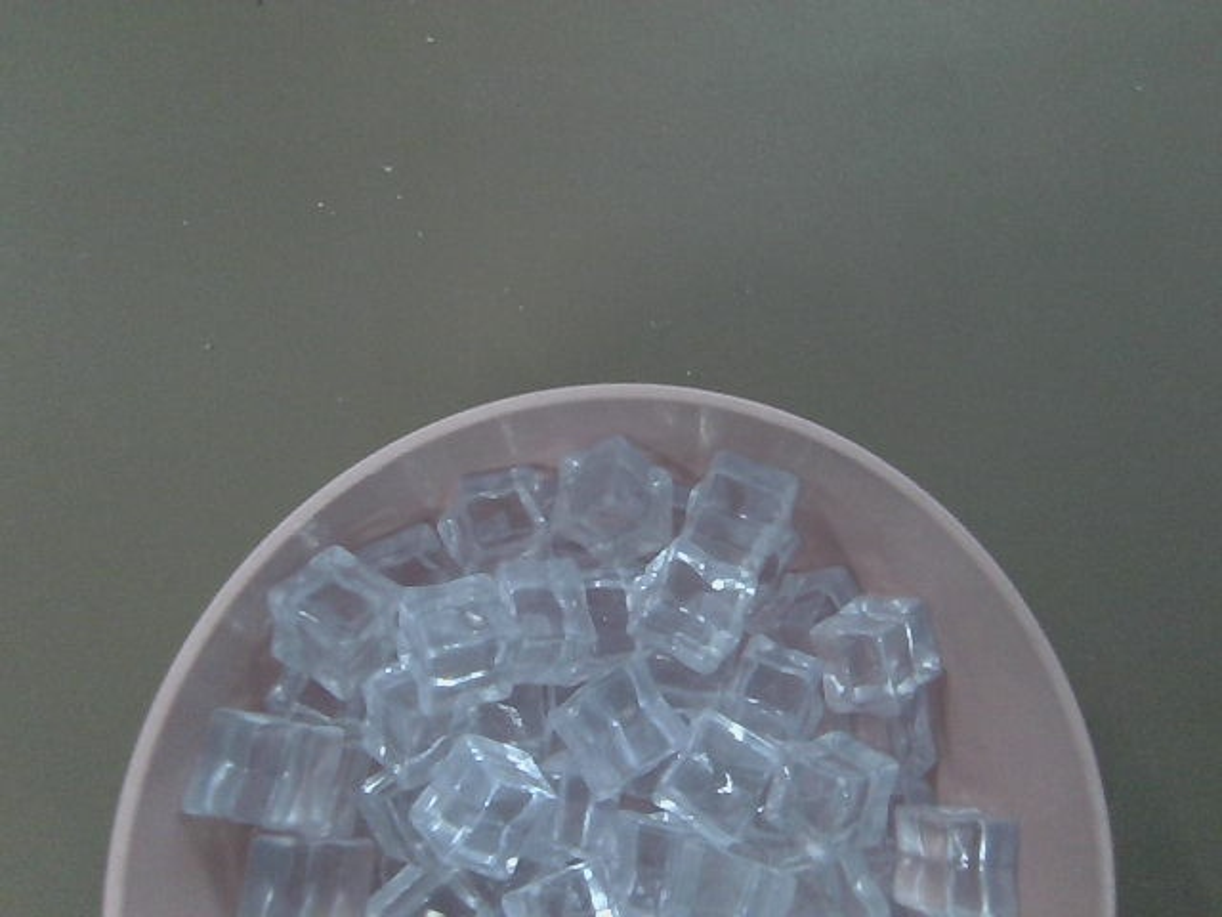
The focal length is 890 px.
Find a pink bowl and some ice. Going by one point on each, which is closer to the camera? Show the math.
Pink bowl: at (1016, 746), depth ≈ 22.0 cm
Ice: at (333, 610), depth ≈ 20.0 cm
Depths: 20.0 < 22.0
Closer to the camera: ice
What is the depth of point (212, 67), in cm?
29.9
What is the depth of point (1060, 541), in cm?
29.9
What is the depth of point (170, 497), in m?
0.276
